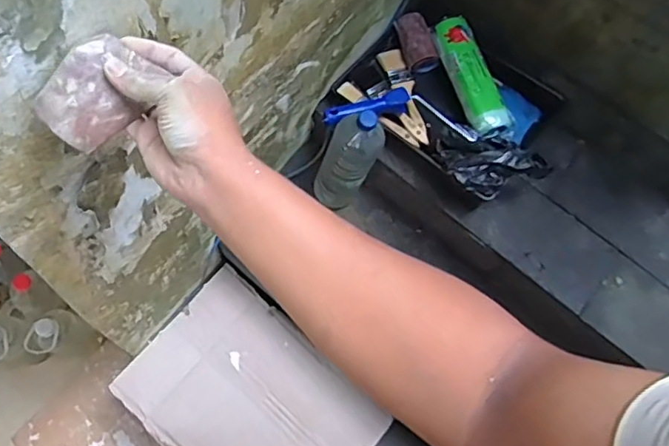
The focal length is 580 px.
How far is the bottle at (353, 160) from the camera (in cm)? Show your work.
Opposite edges: (374, 112), (321, 203)
Actual span ≈ 19.3 cm
Span in pixels = sqrt((374 - 321)^2 + (203 - 112)^2) = 105 px
Distance from the camera = focal length * actual span / span in pixels = 580 * 19.3 / 105 = 106.6 cm
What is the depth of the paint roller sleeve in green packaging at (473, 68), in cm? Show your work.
Opposite edges: (444, 18), (494, 133)
Actual span ≈ 23.2 cm
Span in pixels = sqrt((494 - 444)^2 + (133 - 18)^2) = 125 px
Distance from the camera = focal length * actual span / span in pixels = 580 * 23.2 / 125 = 107.6 cm
